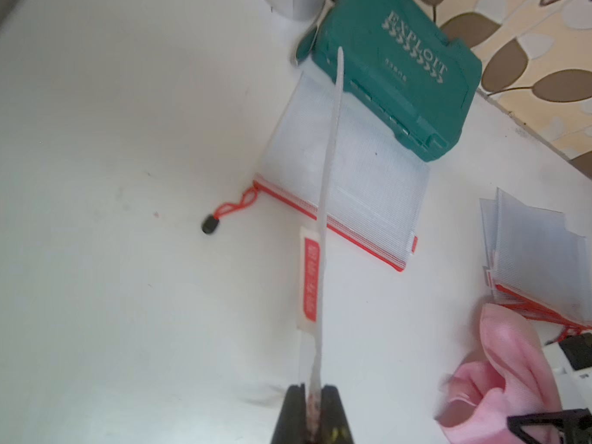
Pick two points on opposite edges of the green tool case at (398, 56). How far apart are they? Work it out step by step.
Physical size: about 23.7 cm
Opposite edges: (338, 0), (465, 118)
Size in the image = sqrt((465 - 338)^2 + (118 - 0)^2) = 173 px
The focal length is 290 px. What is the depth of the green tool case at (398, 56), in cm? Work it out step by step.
Distance = focal length * physical size / size in the image = 290 * 23.7 / 173 = 39.7 cm
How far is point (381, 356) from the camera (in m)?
0.383
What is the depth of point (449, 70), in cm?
43.7
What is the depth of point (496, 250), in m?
0.490
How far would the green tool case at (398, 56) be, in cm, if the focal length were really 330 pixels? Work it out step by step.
Distance = focal length * physical size / size in the image = 330 * 23.7 / 173 = 45.2 cm
